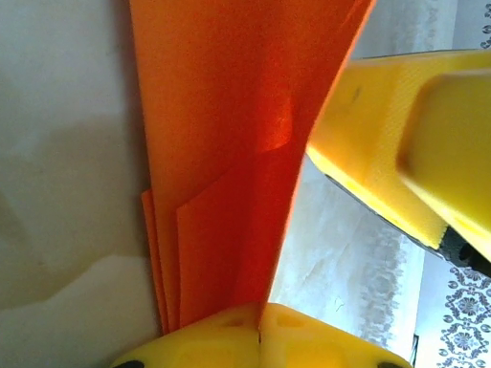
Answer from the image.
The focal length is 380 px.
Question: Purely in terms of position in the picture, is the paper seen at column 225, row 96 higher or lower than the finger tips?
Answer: The paper seen at column 225, row 96 is higher in the picture.

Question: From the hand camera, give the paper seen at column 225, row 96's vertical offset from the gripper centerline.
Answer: Move 57 millimeters up.

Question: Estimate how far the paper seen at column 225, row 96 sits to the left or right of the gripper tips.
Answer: Roughly 6 millimeters to the left for the paper seen at column 225, row 96.

